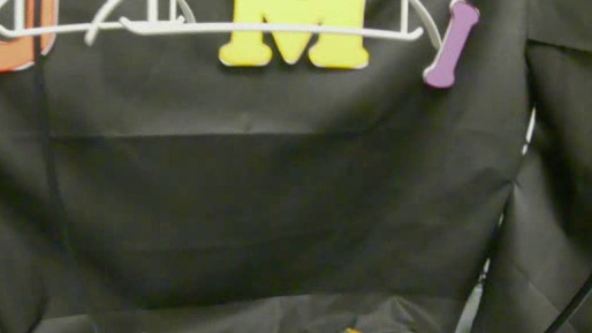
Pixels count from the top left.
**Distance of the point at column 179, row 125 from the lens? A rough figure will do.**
72 cm

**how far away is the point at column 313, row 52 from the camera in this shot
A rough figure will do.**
74 cm

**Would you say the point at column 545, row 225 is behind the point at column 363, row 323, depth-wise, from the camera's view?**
no

